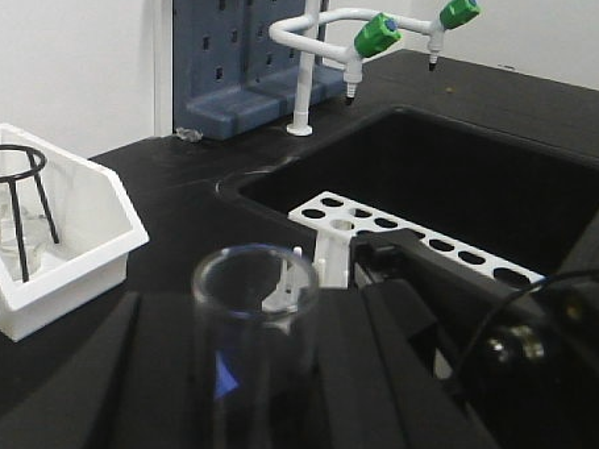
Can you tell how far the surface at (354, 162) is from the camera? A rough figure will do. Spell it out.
One thousand one hundred forty millimetres

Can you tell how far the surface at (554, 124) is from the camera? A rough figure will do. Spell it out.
One thousand two hundred twenty-nine millimetres

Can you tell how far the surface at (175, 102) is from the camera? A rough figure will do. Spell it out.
Nine hundred eighty-seven millimetres

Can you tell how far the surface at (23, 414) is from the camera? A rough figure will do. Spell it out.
Eighty-one millimetres

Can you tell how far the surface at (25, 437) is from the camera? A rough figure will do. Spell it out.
Seventy-six millimetres

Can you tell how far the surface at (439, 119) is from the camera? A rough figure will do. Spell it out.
One thousand one hundred eighty-seven millimetres

